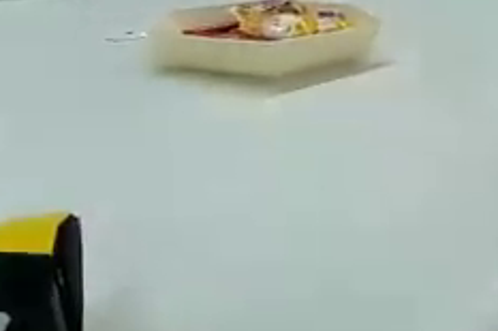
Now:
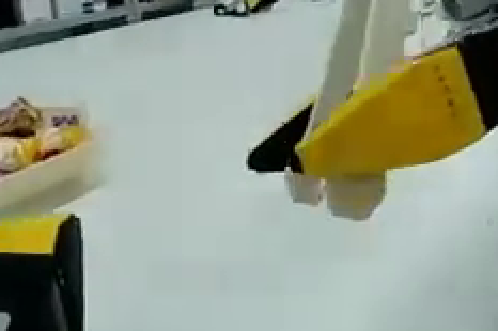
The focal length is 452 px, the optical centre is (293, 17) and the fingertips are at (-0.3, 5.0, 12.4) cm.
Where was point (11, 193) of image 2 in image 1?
[297, 59]
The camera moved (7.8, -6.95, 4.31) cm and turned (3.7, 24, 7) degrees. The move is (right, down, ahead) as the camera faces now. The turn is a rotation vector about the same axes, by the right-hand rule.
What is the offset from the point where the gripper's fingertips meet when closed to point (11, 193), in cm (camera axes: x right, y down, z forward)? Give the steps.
Same point in image 1: (297, 59)
Lens distortion: too large to triangulate
Depth by eye ~ 26.3 cm
Right of the camera ~ -20.5 cm
Down from the camera ~ 12.8 cm
From the fingertips = (right, down, depth) - fingertips = (-20.5, 12.8, 26.3) - (-0.3, 5.0, 12.4) = (-20.2, 7.8, 13.9) cm
Between the fingers? no
